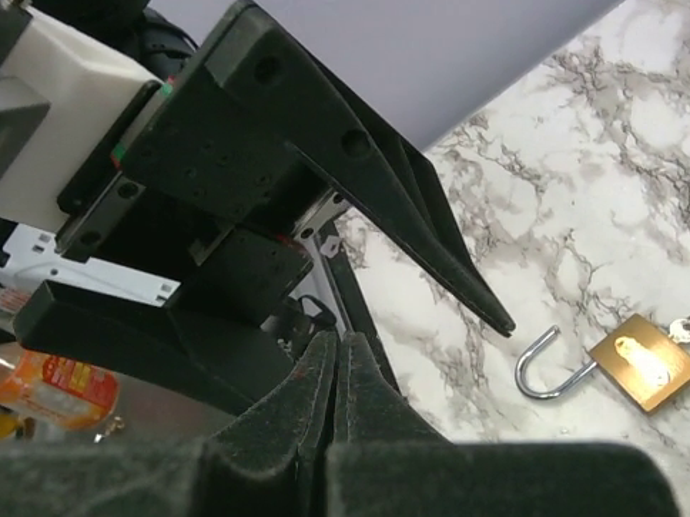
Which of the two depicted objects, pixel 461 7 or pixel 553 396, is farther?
pixel 461 7

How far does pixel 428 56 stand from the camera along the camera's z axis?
27.56 inches

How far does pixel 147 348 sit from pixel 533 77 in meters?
0.63

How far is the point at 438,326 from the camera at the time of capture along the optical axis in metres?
0.56

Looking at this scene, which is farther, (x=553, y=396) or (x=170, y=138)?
(x=553, y=396)

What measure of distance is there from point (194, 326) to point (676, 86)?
54.9cm

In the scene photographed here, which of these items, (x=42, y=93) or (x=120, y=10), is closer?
(x=42, y=93)

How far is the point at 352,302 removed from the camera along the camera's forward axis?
0.65 m

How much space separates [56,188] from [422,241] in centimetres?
11.2

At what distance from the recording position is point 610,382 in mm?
422

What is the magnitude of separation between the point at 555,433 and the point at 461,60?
484mm

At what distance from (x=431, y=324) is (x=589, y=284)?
0.16 metres

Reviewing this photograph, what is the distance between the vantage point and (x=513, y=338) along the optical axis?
1.628 ft

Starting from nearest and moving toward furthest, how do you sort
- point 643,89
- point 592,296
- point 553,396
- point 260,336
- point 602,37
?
point 260,336, point 553,396, point 592,296, point 643,89, point 602,37

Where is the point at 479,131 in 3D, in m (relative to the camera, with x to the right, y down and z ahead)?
(0.165, -0.155, 0.683)

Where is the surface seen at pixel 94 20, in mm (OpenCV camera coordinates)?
(-86, -82, 196)

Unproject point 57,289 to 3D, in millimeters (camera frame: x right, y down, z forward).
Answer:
(-85, 9, 168)

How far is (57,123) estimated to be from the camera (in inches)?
6.14

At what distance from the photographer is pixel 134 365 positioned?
182 mm

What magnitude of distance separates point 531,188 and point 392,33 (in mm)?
256

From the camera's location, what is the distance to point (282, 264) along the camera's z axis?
8.91 inches

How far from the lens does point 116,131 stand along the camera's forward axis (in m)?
0.17

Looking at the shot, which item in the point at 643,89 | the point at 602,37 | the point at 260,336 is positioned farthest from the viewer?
the point at 602,37
